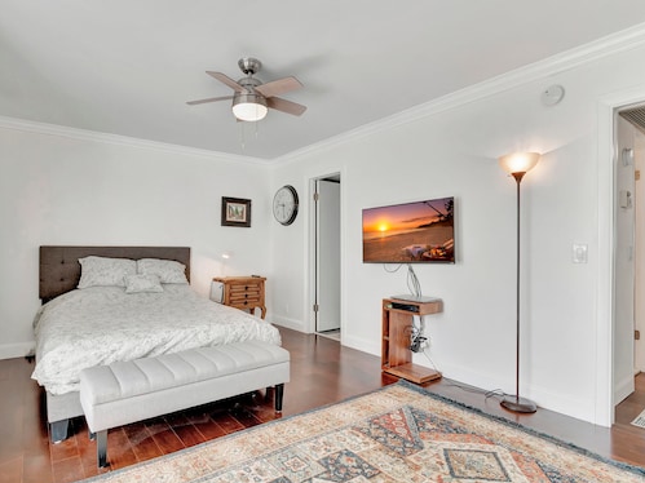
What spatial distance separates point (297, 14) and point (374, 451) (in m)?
2.57

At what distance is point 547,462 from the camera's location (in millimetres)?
2171

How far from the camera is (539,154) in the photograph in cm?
309

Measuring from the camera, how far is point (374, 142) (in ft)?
14.3

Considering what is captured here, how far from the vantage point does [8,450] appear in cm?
205

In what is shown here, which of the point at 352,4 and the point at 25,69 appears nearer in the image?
the point at 352,4

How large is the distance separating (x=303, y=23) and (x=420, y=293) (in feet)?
8.49

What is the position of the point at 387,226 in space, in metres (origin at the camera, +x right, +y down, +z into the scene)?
(0.66, -0.15, 4.11)

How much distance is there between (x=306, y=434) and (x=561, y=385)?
75.2 inches

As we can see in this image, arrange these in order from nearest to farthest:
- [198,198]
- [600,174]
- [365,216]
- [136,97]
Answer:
1. [600,174]
2. [136,97]
3. [365,216]
4. [198,198]

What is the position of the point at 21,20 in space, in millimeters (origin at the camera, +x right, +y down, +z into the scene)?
(-1811, -1331, 2190)

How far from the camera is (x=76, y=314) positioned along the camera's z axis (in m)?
2.97

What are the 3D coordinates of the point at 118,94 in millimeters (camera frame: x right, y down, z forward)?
(-1824, -1304, 3302)

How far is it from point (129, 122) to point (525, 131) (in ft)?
12.4

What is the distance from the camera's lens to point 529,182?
10.3ft

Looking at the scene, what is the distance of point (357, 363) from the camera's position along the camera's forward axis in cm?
396

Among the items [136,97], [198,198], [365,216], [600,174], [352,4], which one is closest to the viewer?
[352,4]

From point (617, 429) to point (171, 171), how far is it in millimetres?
5072

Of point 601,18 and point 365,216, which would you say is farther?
point 365,216

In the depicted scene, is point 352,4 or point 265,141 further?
point 265,141

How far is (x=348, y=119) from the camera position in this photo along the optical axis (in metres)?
4.13

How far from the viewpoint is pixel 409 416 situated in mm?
2694

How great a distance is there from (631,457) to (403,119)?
314 centimetres
